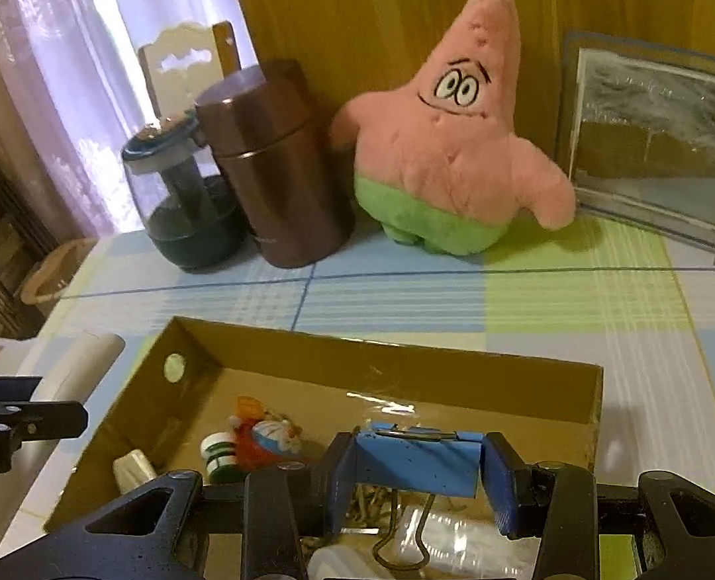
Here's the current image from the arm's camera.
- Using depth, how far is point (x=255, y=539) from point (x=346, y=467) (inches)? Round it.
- My estimate is 2in.
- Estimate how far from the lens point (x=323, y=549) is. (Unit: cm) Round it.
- It's 23cm away.
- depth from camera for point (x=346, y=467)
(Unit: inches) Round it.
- The camera is 5in from point (x=346, y=467).
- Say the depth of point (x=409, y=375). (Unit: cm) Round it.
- It's roughly 33cm from the lens.
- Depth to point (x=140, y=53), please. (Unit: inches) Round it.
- That's 46in.
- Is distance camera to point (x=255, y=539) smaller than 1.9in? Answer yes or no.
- No
